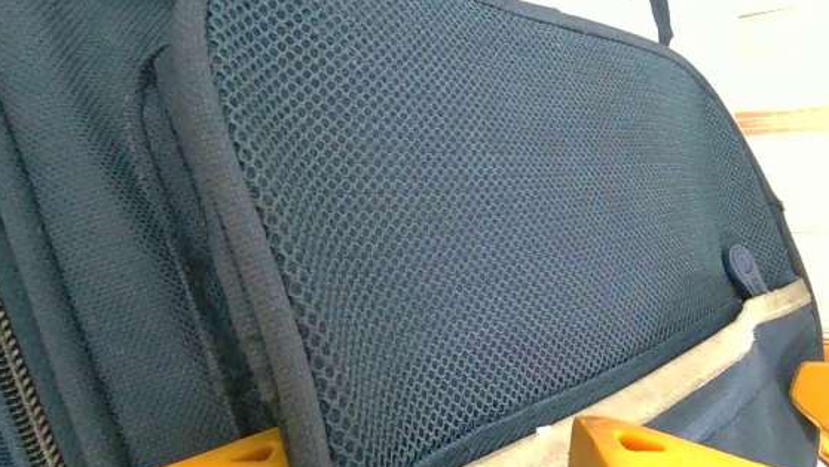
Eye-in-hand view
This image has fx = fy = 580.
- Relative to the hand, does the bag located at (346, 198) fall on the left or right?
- left
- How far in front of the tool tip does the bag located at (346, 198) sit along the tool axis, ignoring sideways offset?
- 1.7 cm
